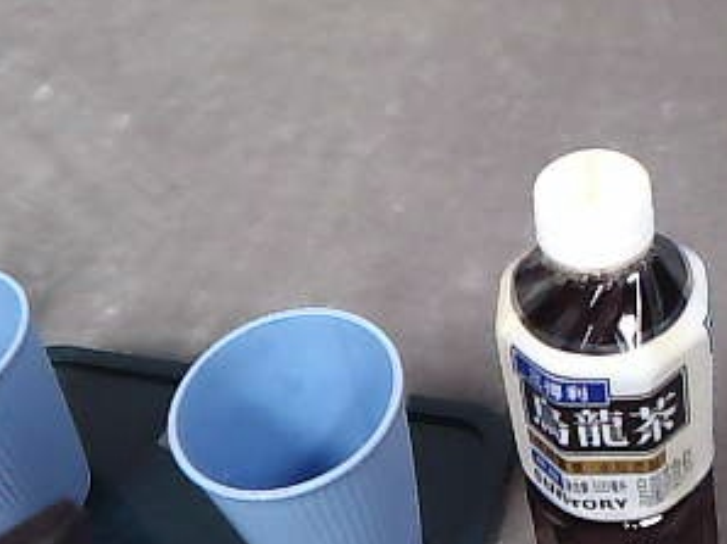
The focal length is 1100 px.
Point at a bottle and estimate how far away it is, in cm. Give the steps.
Pixel: (603, 308)
Opposite edges: (510, 410), (710, 404)
Size in the image = sqrt((710 - 510)^2 + (410 - 404)^2) = 200 px
Actual size ≈ 5.7 cm
Distance from the camera = focal length * actual size / size in the image = 1100 * 5.7 / 200 = 31.4 cm
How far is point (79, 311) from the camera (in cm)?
58.0
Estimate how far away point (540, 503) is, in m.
0.351
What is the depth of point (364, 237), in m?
0.584
